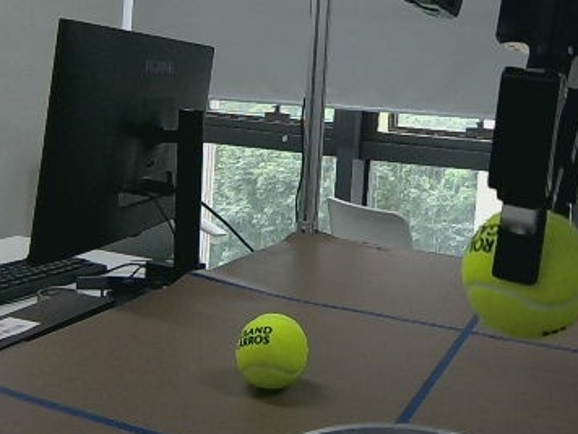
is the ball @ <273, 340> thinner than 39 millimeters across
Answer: no
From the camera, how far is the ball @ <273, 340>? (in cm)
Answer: 69.4
